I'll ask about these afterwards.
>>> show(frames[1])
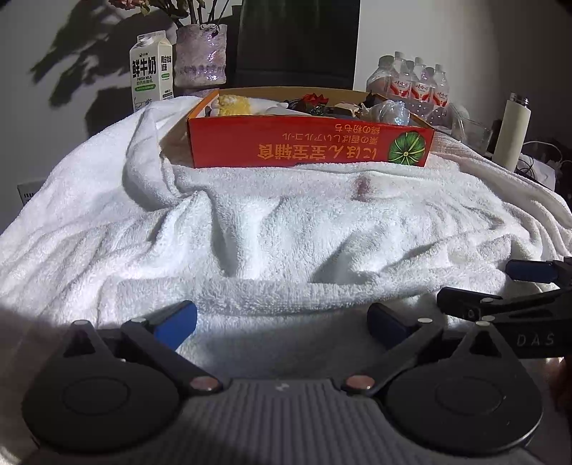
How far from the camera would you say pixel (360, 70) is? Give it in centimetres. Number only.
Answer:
56.8
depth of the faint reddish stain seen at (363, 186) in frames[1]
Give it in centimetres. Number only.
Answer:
29.0
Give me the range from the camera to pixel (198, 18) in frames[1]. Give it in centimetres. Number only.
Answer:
38.8
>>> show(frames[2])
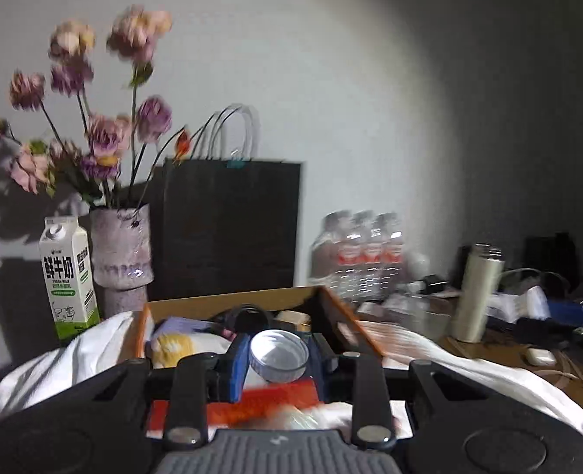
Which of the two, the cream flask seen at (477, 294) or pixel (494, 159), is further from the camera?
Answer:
pixel (494, 159)
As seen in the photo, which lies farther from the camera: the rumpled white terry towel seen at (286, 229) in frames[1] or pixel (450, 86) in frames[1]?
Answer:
pixel (450, 86) in frames[1]
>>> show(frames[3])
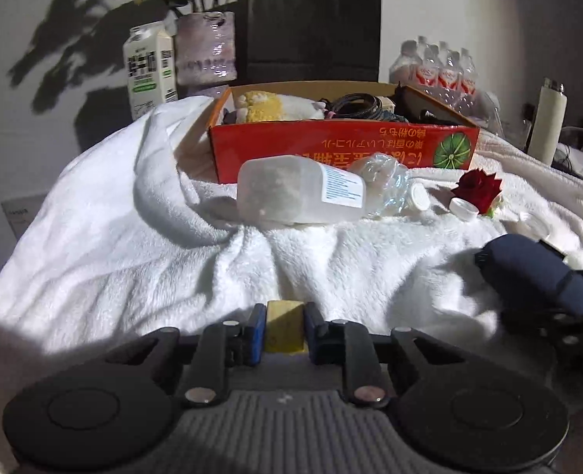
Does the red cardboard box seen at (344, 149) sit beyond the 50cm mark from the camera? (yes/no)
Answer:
no
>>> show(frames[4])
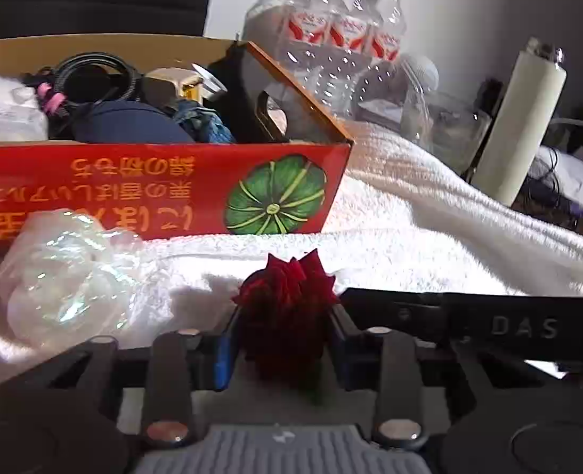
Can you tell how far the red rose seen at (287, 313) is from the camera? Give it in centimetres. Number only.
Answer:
14.7
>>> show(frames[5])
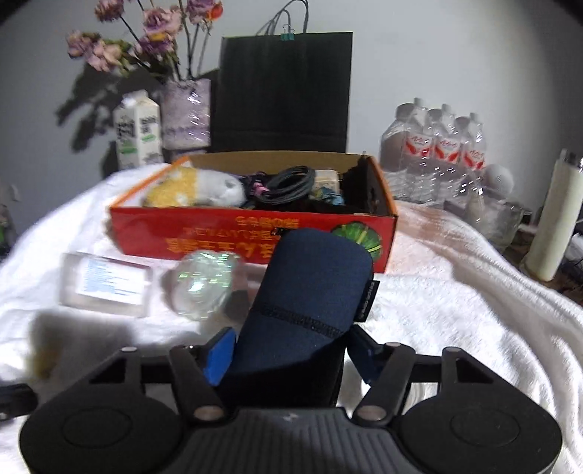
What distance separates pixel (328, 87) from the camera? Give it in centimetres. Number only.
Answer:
43.0
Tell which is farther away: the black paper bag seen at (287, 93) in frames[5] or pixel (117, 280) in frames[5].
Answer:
black paper bag seen at (287, 93) in frames[5]
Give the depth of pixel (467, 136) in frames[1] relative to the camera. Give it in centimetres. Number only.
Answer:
39.6
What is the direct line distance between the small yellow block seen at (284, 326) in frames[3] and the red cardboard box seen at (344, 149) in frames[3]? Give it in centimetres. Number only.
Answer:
22.7
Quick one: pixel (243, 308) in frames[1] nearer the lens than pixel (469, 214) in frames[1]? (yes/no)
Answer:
yes
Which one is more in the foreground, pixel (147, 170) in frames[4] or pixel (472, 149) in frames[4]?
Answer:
pixel (147, 170) in frames[4]
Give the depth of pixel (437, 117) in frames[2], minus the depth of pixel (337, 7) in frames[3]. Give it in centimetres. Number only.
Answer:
34.3
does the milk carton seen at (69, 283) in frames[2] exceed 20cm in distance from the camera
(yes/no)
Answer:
yes
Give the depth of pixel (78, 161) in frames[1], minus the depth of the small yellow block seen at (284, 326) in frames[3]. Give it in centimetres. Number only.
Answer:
12.9
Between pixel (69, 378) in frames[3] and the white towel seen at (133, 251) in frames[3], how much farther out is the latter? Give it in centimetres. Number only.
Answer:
16.6
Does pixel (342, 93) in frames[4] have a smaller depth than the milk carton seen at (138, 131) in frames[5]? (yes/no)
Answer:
no
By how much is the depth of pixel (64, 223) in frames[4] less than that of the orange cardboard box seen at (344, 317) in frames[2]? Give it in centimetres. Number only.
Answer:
37.0
